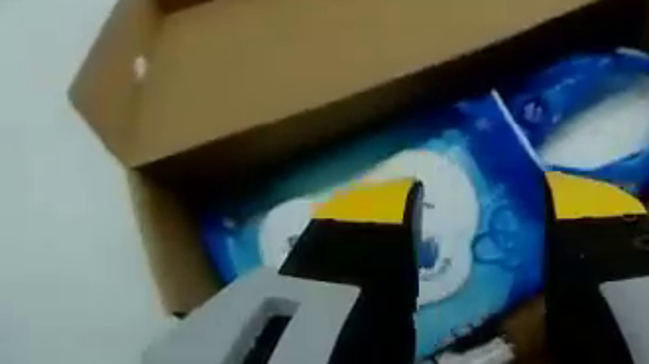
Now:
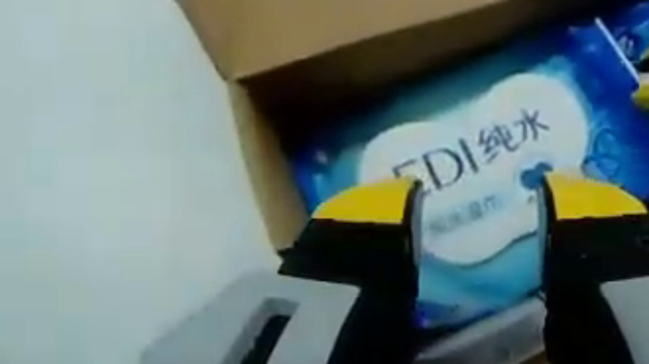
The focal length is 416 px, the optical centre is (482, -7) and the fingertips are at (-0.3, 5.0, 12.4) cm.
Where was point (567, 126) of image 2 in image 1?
[457, 204]
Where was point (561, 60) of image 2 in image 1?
[454, 134]
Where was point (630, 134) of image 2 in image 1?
[526, 210]
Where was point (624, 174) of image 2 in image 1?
[521, 249]
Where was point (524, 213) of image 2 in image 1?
[433, 282]
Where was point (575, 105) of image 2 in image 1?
[467, 181]
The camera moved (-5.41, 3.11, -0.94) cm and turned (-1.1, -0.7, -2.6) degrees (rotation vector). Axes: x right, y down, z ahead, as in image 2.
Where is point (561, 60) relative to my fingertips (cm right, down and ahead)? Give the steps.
Match in image 1: (454, 134)
Lens distortion: small
With the camera's turn undone = (454, 134) rotated by (1.1, 0.7, 2.6) degrees = (453, 124)
Disparity in x = 453 - 561 = -108 px
Pixels from centre = 453 - 482 = -29 px
Depth = (focal length * move right - pixels from centre * move ahead) / disparity = (416 * (-5.41) - (-29) * (-0.94)) / (-108) = (-2250.56 - 27.26) / (-108) = -2277.82 / (-108) = 21.1 cm
Right of the camera = (x - centre x) * depth / focal length = (561 - 482) * 21.1 / 416 = 4.0 cm
Down from the camera = (y - centre y) * depth / focal length = (60 - (-7)) * 21.1 / 416 = 3.4 cm
Offset = (right, down, depth) - fingertips = (4.0, 3.4, 21.1) - (-0.3, 5.0, 12.4) = (4.3, -1.6, 8.7) cm
Between the fingers? no
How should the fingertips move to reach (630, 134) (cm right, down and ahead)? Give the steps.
Match in image 1: (526, 210)
Lens distortion: too large to triangulate
Estimated depth ~ 19.4 cm
Right of the camera ~ 7.6 cm
Down from the camera ~ 7.2 cm
Offset = (right, down, depth) - fingertips = (7.6, 7.2, 19.4) - (-0.3, 5.0, 12.4) = (7.9, 2.2, 7.0) cm
Between the fingers? no
